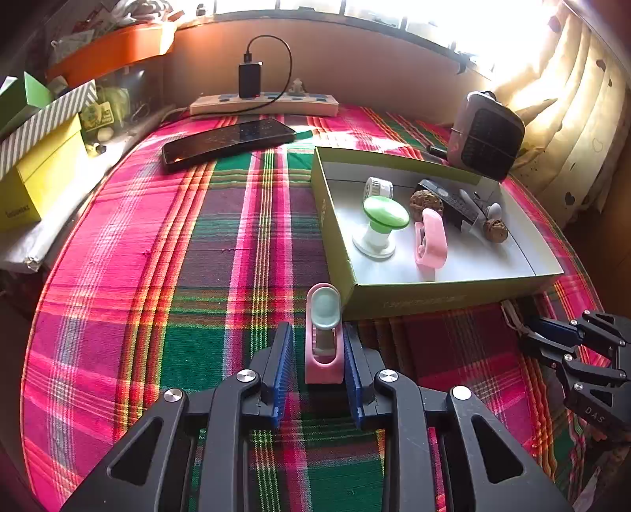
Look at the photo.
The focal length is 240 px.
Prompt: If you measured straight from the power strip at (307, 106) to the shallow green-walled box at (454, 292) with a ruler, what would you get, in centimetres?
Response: 37.0

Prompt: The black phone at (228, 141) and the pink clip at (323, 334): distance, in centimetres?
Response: 24.1

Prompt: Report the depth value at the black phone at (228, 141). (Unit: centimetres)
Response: 23.9

